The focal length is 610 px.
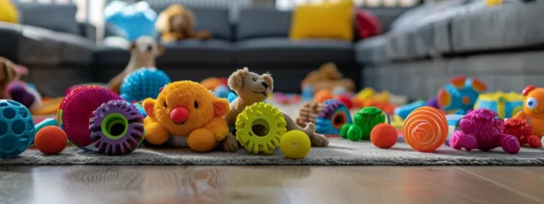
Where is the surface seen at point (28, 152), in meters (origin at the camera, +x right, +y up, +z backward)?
(-0.52, -0.11, -1.29)

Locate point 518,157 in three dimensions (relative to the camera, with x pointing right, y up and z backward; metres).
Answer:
(0.51, -0.12, -1.28)

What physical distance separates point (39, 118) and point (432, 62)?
1813mm

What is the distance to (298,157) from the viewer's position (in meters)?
1.22

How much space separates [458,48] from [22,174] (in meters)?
1.96

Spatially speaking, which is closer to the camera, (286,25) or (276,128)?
(276,128)

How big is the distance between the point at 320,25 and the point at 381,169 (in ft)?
11.9

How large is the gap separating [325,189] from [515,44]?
1.37 m

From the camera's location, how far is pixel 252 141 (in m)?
1.29

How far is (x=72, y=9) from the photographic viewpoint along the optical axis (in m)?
4.53

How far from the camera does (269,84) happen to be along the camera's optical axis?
1457mm

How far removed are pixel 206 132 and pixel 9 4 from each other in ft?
9.80

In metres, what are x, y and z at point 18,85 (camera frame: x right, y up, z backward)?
(-0.98, 0.06, -2.34)

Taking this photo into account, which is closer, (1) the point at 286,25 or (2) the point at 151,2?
(1) the point at 286,25

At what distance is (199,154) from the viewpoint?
4.24 ft

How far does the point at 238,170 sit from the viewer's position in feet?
3.60

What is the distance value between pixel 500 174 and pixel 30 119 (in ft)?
3.09

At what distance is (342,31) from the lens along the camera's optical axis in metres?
4.65

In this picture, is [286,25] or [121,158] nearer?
[121,158]

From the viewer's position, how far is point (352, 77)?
4.40 m

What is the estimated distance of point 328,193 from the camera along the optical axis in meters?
0.90

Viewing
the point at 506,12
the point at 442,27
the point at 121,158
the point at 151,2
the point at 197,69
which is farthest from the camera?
the point at 151,2

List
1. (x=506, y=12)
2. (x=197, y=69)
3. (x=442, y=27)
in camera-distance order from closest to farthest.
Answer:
(x=506, y=12)
(x=442, y=27)
(x=197, y=69)
